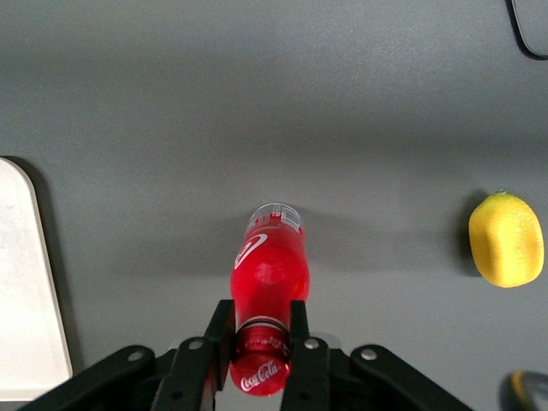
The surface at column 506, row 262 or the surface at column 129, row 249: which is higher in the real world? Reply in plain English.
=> It's the surface at column 506, row 262.
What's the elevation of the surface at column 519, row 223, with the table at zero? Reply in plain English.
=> Its height is 4 cm.
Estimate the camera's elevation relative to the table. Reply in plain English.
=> The camera is at 30 cm.
